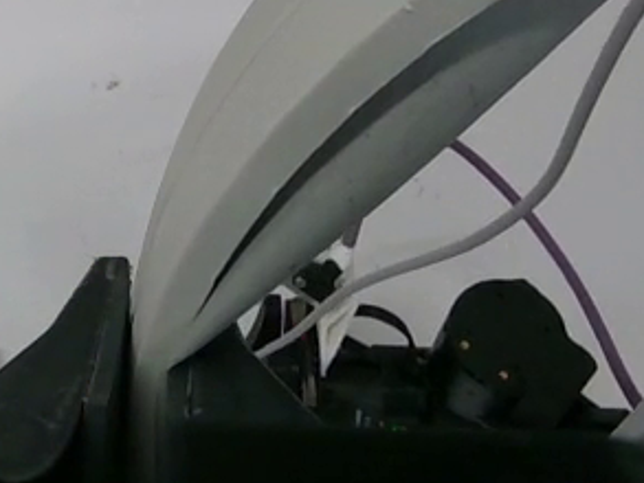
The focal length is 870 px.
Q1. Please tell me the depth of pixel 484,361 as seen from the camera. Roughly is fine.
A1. 0.43 meters

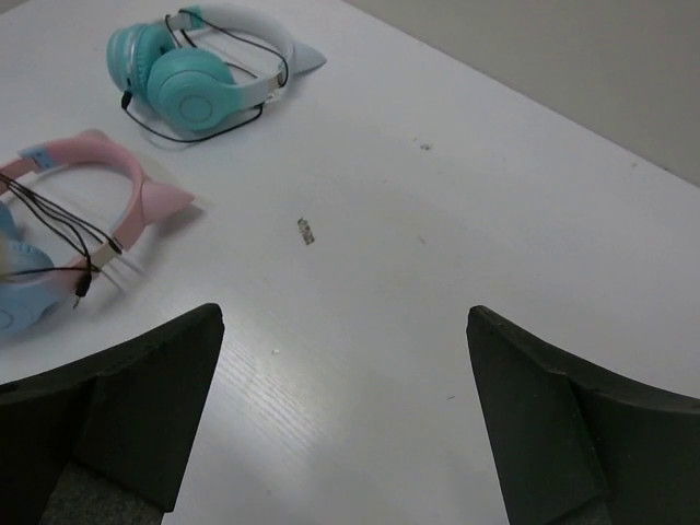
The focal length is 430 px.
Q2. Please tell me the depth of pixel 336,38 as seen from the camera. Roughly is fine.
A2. 0.56 meters

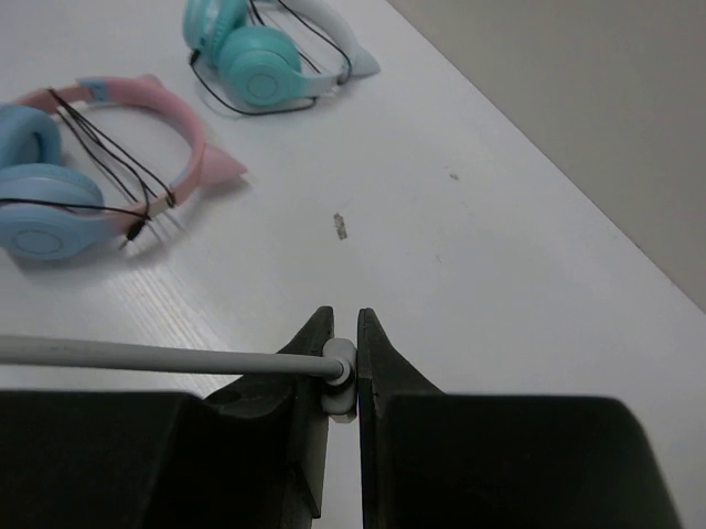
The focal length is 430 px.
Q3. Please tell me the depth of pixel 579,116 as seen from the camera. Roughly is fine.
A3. 0.52 meters

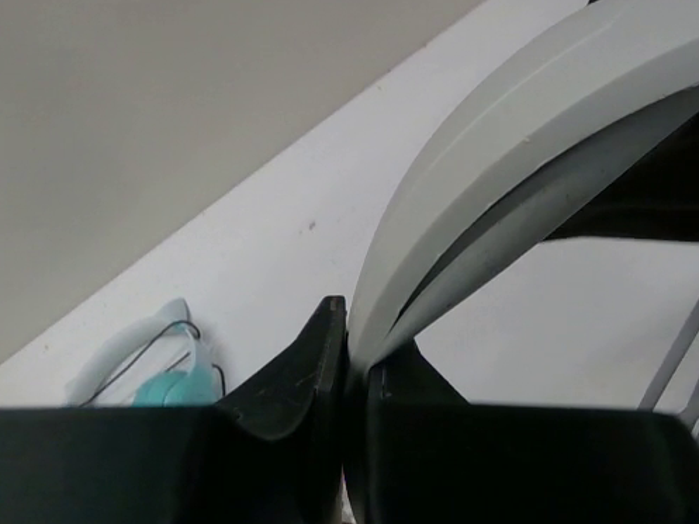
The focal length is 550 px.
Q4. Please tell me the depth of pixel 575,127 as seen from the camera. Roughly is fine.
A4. 0.08 meters

